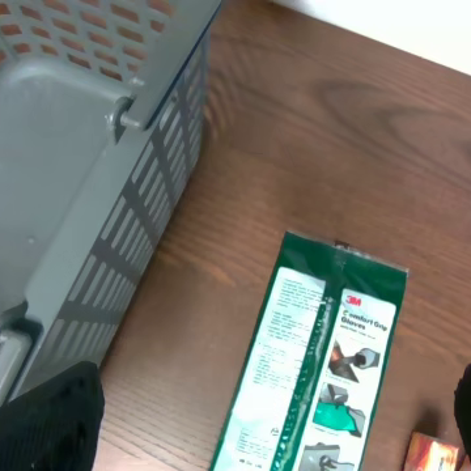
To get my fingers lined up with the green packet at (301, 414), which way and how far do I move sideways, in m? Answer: Just about 0.024 m right.
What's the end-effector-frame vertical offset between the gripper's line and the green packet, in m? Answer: About 0.258 m down.
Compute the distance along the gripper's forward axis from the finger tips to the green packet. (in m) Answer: About 0.217 m.
